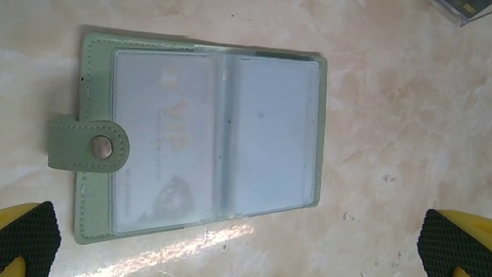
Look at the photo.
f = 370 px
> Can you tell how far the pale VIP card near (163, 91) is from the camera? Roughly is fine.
0.20 m.
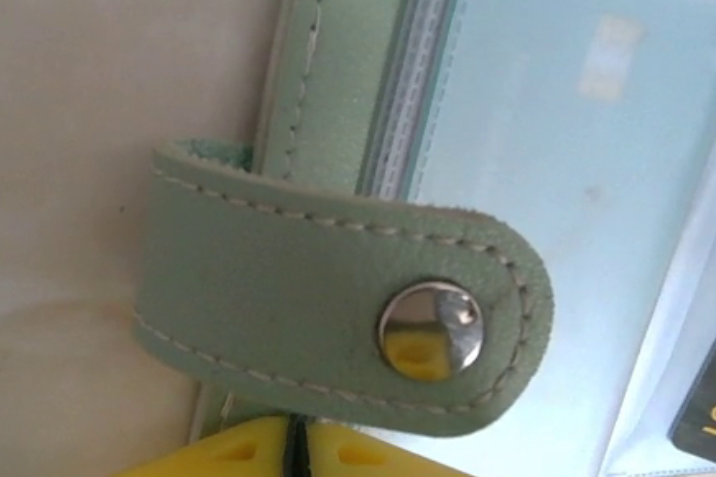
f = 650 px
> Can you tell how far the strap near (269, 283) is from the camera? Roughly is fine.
0.06 m.
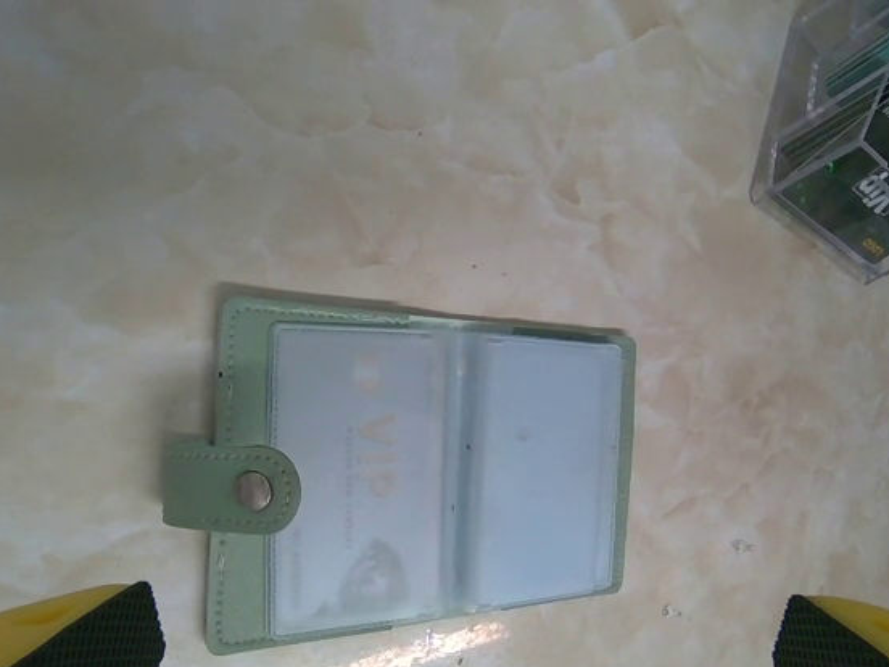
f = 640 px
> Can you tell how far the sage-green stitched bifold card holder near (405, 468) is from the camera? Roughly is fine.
0.21 m.
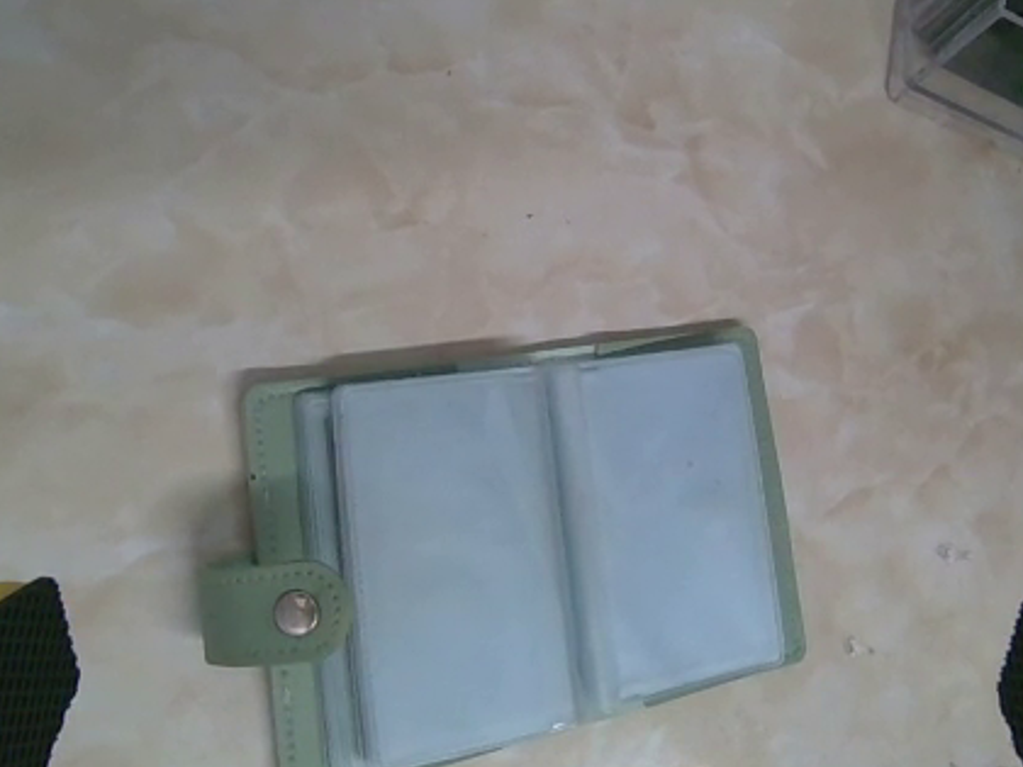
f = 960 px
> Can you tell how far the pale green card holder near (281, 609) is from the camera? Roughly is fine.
0.22 m.
